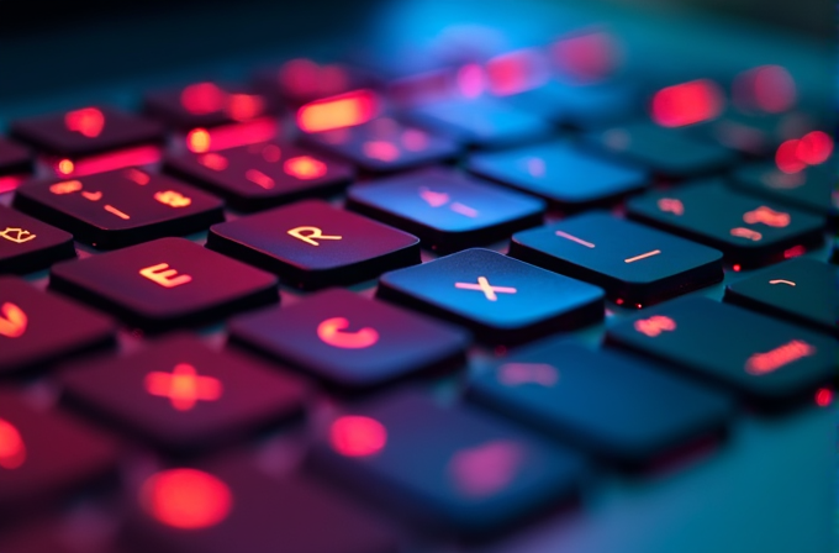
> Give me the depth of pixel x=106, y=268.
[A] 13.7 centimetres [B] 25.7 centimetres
A
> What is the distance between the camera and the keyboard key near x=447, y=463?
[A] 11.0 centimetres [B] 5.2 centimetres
A
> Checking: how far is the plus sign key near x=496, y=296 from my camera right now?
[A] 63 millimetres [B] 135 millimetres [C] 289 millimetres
B
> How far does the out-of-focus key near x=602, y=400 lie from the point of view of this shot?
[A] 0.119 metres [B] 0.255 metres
A
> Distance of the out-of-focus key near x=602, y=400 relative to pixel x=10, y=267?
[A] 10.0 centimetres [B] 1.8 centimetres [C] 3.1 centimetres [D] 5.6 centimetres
D
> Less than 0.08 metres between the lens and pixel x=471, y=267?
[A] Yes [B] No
B
